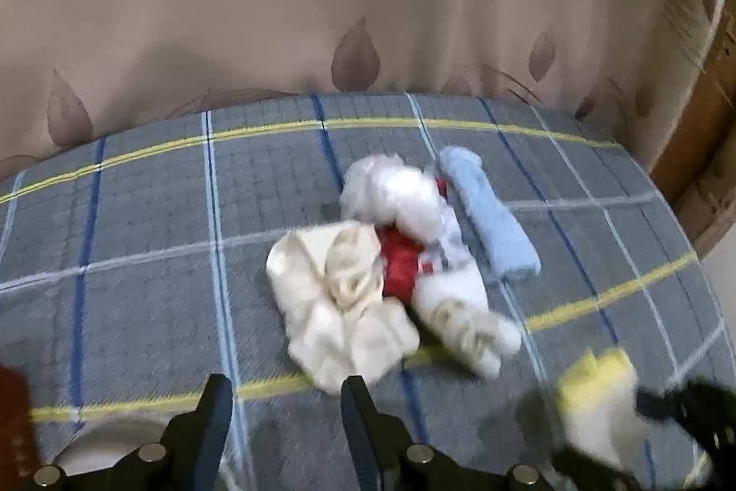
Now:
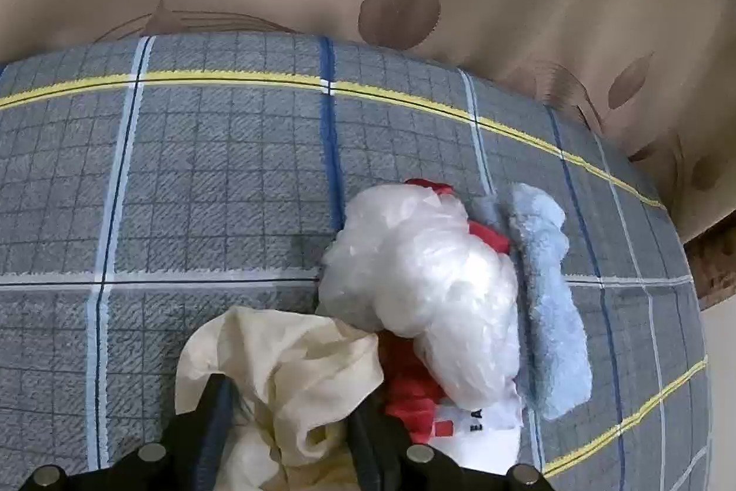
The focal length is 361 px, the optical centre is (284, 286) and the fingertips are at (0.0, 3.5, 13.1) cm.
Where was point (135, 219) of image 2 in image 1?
[228, 212]
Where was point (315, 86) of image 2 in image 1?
[314, 125]
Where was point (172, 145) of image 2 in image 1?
[240, 171]
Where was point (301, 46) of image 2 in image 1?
[300, 103]
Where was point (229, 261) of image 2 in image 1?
[287, 223]
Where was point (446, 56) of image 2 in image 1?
[395, 85]
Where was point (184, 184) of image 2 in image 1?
[252, 190]
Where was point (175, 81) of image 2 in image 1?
[231, 136]
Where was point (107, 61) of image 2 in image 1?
[184, 129]
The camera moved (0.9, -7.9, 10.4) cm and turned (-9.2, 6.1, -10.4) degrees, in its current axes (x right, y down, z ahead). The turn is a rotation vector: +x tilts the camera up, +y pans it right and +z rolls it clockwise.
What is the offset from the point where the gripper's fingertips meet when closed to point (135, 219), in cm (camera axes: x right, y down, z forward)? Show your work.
Match in image 1: (228, 212)
Lens distortion: small
Corrected for the turn = (228, 212) rotated by (9.2, -6.1, 10.4) degrees = (205, 134)
Parallax in y = 134 − 219 = -85 px
Pixels from centre = 134 − 286 = -152 px
Depth = (focal length × move down − pixels from centre × move ahead) / parallax = (361 × (-7.9) − (-152) × 10.4) / (-85) = (-2851.9 − (-1580.8)) / (-85) = -1271.1 / (-85) = 15.0 cm
Right of the camera ≈ -6.7 cm
Down from the camera ≈ -3.0 cm
Offset = (right, down, depth) − fingertips = (-6.7, -3.0, 15.0) − (0.0, 3.5, 13.1) = (-6.7, -6.5, 1.9) cm
Between the fingers? no
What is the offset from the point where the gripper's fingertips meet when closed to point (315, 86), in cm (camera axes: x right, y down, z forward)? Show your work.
Match in image 1: (314, 125)
Lens distortion: too large to triangulate
Estimated depth ≈ 17.6 cm
Right of the camera ≈ 1.7 cm
Down from the camera ≈ -11.0 cm
Offset = (right, down, depth) − fingertips = (1.7, -11.0, 17.6) − (0.0, 3.5, 13.1) = (1.7, -14.5, 4.5) cm
Between the fingers? no
